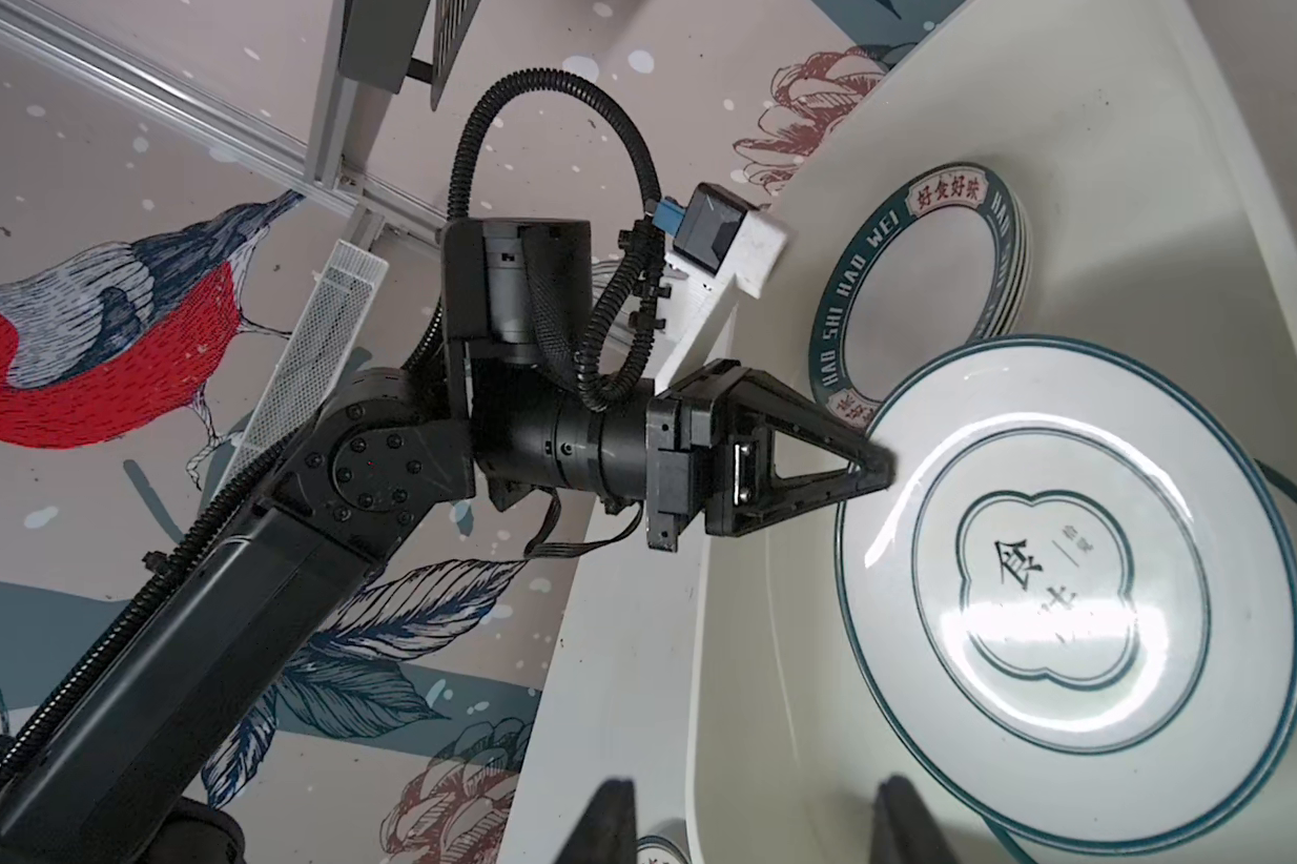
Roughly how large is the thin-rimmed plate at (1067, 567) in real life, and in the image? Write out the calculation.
Physical size ~ 17.5 cm
Opposite edges: (846, 626), (1293, 562)
Apparent size = sqrt((1293 - 846)**2 + (626 - 562)**2) = 452 px
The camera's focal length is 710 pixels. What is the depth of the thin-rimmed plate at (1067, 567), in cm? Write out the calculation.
Depth = focal length * physical size / apparent size = 710 * 17.5 / 452 = 27.5 cm
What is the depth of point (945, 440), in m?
0.304
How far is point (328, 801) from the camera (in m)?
0.732
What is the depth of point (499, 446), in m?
0.342
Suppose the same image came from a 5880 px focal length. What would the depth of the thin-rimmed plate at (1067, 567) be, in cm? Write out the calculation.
Depth = focal length * physical size / apparent size = 5880 * 17.5 / 452 = 227.7 cm
